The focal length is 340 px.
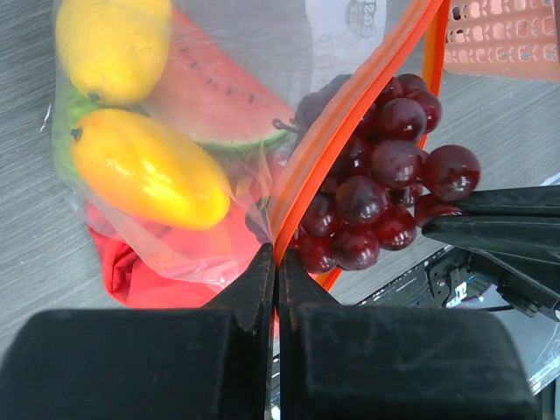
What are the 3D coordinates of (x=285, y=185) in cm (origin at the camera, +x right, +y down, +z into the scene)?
(0.2, -0.9, 12.6)

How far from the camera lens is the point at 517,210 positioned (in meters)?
0.109

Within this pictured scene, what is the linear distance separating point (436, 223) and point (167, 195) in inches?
6.52

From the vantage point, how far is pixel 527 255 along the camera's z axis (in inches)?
4.91

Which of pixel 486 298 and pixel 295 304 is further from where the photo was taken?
pixel 486 298

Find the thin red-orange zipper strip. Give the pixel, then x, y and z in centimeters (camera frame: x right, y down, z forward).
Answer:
(339, 127), at (2.0, -2.8, 11.4)

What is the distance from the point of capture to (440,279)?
0.542 m

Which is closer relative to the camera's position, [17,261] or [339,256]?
[339,256]

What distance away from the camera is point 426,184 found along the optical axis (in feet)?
0.394

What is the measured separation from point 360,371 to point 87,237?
1.152 feet

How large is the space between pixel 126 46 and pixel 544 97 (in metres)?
0.578

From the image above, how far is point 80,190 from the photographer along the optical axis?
0.989 ft

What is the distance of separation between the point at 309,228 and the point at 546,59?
0.945 feet

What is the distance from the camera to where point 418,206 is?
0.428 ft

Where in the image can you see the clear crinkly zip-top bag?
(254, 52)

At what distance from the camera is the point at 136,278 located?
0.289 meters

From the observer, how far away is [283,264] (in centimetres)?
11.7

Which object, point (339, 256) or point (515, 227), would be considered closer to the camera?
point (515, 227)

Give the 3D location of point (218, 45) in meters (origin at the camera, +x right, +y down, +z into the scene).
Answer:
(-0.056, -0.150, 0.310)
